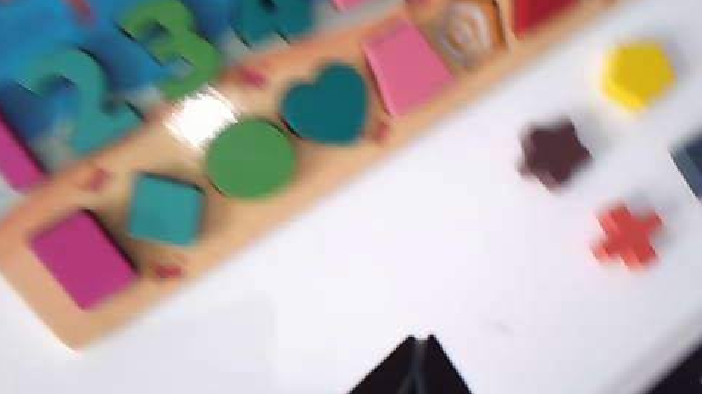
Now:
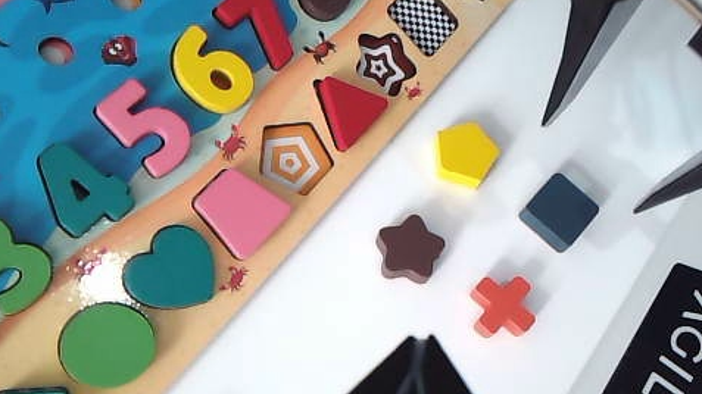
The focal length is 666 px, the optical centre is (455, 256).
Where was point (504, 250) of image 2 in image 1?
[645, 181]
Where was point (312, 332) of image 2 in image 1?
[438, 207]
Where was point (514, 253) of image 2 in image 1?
[654, 186]
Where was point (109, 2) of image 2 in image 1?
out of view
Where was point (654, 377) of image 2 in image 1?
out of view
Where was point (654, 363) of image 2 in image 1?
out of view
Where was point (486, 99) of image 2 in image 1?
[674, 18]
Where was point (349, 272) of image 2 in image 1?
[488, 159]
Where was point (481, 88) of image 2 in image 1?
[673, 6]
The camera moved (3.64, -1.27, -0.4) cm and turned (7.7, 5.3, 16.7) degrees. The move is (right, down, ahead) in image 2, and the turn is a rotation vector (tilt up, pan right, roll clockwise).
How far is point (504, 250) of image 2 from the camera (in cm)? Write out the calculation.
Match in image 1: (645, 181)
Lens distortion: small
Corrected for the turn = (645, 181) rotated by (-7.7, -5.3, -16.7) degrees = (563, 229)
Shift in x = 563 - 504 = 59 px
Pixels from centre = 563 - 455 = 108 px
Depth = (focal length · move right - pixels from centre · move ahead) / shift = (666 · 3.64 - 108 · (-0.4)) / 59 = (2424.24 - (-43.2)) / 59 = 2467.44 / 59 = 41.8 cm
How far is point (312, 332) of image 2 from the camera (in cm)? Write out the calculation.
Match in image 1: (438, 207)
Lens distortion: small
Corrected for the turn = (438, 207) rotated by (-7.7, -5.3, -16.7) degrees = (376, 311)
Shift in x = 376 - 312 = 64 px
Pixels from centre = 376 - 455 = -79 px
Depth = (focal length · move right - pixels from centre · move ahead) / shift = (666 · 3.64 - (-79) · (-0.4)) / 64 = (2424.24 - 31.6) / 64 = 2392.64 / 64 = 37.4 cm
